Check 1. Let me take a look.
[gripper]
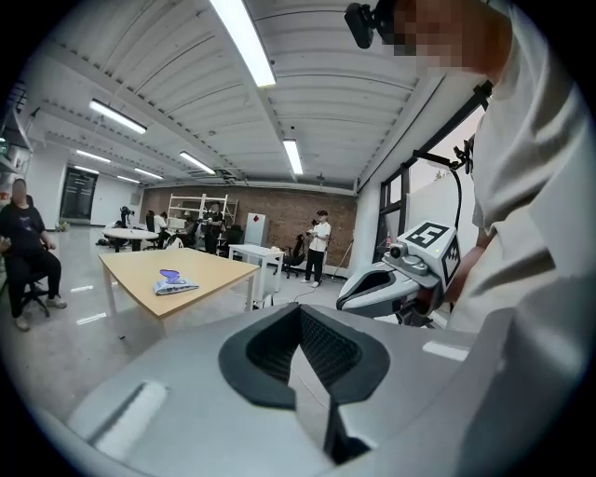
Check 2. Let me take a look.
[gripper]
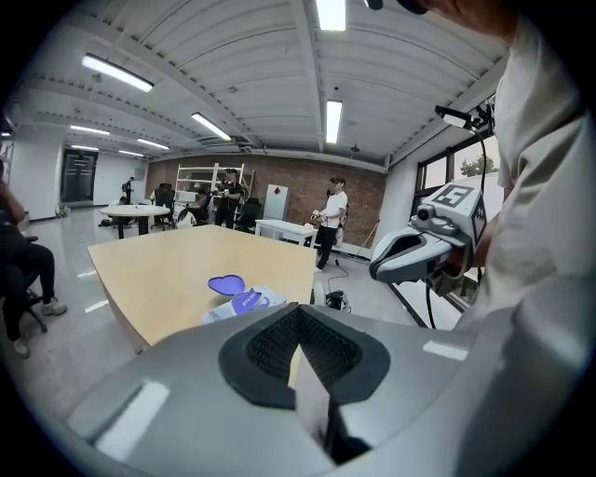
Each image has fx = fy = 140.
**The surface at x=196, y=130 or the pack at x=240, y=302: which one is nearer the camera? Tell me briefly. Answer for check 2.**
The closer one is the pack at x=240, y=302.

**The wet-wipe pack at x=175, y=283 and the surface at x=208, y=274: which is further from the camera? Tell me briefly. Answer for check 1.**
the surface at x=208, y=274

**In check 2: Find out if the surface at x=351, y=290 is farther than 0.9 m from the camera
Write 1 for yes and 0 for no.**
1

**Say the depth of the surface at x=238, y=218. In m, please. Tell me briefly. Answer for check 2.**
3.95 m from the camera.

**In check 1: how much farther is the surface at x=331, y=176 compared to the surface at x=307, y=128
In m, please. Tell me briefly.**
1.78 m farther.

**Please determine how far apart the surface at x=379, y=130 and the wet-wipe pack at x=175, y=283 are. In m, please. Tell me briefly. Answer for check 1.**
approx 2.99 m

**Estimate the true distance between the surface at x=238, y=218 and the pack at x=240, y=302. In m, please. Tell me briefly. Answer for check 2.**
About 4.05 m.

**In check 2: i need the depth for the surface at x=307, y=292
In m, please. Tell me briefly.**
It's 0.50 m away.

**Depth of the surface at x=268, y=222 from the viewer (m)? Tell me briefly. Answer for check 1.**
It's roughly 4.32 m from the lens.

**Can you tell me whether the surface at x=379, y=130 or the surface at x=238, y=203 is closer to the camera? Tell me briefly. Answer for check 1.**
The surface at x=379, y=130, it seems.

